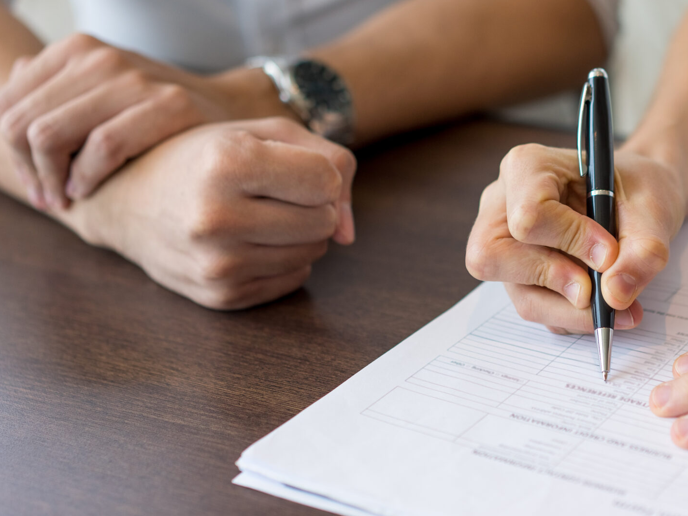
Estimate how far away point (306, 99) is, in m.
0.937
